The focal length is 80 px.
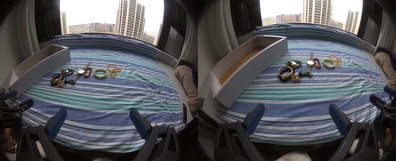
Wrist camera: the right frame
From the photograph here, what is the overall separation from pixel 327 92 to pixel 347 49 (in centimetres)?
53.8

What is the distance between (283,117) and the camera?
0.206 metres

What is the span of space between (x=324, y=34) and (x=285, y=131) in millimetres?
730

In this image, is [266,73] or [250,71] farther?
[266,73]

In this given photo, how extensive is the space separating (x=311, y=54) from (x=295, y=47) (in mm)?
131

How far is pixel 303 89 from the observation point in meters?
0.269

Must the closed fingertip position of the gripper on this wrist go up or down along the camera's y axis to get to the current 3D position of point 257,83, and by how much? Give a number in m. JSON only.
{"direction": "up", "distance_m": 0.028}

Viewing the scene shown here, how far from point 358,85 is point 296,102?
31.3cm

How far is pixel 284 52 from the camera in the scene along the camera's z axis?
396 mm

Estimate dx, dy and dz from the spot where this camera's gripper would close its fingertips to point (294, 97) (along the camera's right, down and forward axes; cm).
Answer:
(-0.5, 1.6, 11.8)

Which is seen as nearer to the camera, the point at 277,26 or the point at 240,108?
the point at 240,108

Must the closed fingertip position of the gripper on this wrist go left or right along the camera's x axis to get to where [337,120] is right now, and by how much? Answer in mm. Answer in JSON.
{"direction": "right", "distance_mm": 52}

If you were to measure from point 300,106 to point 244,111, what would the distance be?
7.69 inches

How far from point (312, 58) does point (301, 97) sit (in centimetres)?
23.6

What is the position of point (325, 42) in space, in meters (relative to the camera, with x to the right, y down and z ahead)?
(0.247, -0.327, 0.552)

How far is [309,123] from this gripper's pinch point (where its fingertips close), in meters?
0.112

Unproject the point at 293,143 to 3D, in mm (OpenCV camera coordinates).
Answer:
(-6, 169, 160)

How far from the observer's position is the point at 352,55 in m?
0.469

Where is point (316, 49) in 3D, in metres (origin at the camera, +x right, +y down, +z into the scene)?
(0.135, -0.220, 0.471)

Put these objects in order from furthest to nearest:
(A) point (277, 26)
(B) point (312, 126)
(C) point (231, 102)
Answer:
(A) point (277, 26) > (C) point (231, 102) > (B) point (312, 126)

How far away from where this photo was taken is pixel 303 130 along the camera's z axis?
18.1 cm

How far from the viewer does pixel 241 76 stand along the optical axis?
0.225 metres

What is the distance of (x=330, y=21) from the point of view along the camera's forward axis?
0.563 metres

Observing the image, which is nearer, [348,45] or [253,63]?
[253,63]

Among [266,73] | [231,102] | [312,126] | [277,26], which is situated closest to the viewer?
[312,126]

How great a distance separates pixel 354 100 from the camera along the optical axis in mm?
237

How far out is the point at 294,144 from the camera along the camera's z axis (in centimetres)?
16.0
